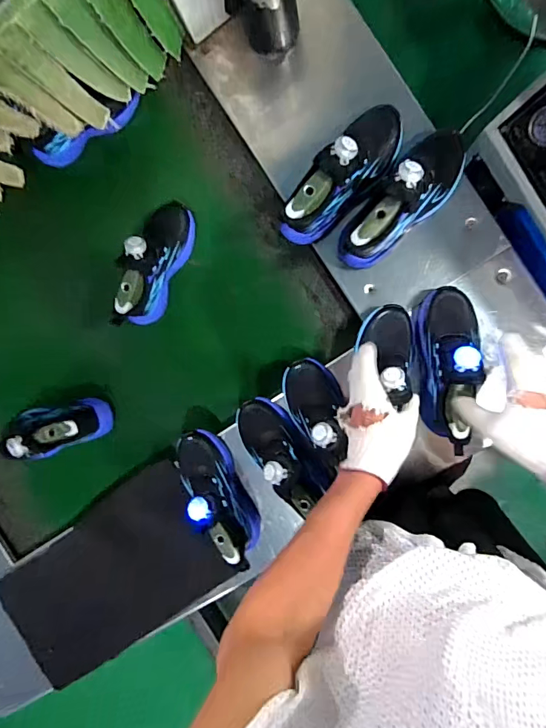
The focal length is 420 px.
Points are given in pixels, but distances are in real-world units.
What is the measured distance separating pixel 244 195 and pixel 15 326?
1.679 ft

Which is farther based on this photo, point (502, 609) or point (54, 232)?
point (54, 232)

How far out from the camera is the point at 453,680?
274 mm

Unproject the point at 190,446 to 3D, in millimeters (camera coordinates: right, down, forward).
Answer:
(-130, 131, 672)

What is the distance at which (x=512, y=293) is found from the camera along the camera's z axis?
0.63 m

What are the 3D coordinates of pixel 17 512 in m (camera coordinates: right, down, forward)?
(-0.477, 0.278, 0.791)

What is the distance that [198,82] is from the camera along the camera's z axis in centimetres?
66.9

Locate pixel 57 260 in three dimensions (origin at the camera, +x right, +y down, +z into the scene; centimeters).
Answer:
(-41.6, -20.0, 81.6)

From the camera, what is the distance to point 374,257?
611 mm

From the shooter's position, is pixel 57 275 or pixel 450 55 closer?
pixel 57 275

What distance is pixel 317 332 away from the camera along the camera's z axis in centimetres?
70.6

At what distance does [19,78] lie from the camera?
1.791 feet

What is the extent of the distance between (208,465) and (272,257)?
0.35 m

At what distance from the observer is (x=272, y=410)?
66.1cm

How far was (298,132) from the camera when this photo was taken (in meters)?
0.66

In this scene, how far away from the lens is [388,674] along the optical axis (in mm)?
353

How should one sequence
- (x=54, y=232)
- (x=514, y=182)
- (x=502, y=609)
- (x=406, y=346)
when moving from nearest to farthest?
(x=502, y=609) < (x=406, y=346) < (x=514, y=182) < (x=54, y=232)

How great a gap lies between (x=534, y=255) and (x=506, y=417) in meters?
0.39

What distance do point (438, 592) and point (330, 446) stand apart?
0.21m

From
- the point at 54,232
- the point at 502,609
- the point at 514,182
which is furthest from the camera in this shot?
the point at 54,232

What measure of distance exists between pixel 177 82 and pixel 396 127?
35.7 cm

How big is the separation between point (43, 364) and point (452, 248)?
783 millimetres
